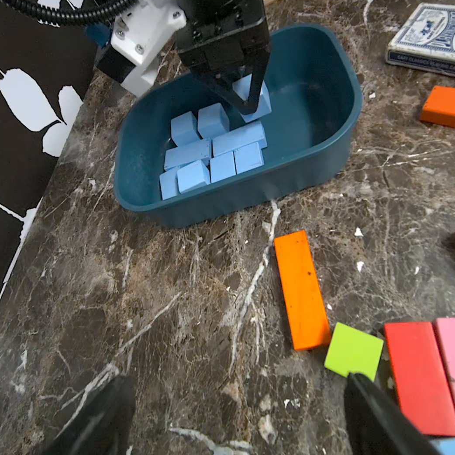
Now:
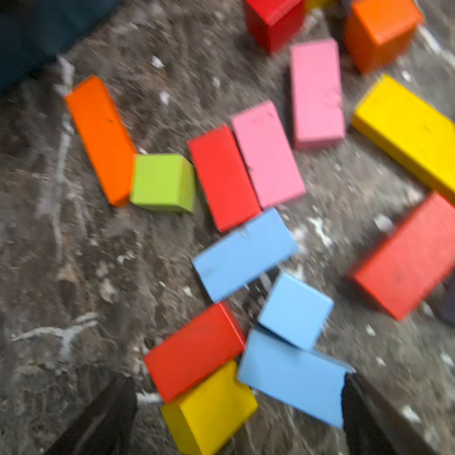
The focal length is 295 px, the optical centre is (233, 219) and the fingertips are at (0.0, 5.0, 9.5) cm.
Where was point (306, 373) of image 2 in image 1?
out of view
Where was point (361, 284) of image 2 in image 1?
out of view
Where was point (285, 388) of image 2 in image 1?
out of view
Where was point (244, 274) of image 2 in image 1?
out of view
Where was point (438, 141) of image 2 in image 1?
out of view
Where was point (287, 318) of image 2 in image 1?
out of view
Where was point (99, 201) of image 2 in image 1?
[277, 335]
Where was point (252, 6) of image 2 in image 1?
out of view
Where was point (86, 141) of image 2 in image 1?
[283, 282]
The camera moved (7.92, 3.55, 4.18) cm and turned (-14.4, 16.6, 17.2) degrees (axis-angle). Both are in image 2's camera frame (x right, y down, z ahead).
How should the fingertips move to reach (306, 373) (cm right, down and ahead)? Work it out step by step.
Same point in image 1: out of view, so can't triangulate
Depth ≈ 16.4 cm
Right of the camera ≈ 4.0 cm
Down from the camera ≈ 8.0 cm
From the fingertips = (right, down, depth) - fingertips = (4.0, 8.0, 16.4) - (0.0, 5.0, 9.5) = (4.0, 3.0, 6.9) cm
Between the fingers? no
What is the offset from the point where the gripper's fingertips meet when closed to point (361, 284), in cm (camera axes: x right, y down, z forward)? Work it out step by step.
Same point in image 1: out of view, so can't triangulate
Depth ≈ 15.2 cm
Right of the camera ≈ 6.6 cm
Down from the camera ≈ 3.1 cm
From the fingertips = (right, down, depth) - fingertips = (6.6, 3.1, 15.2) - (0.0, 5.0, 9.5) = (6.6, -1.9, 5.7) cm
Between the fingers? no
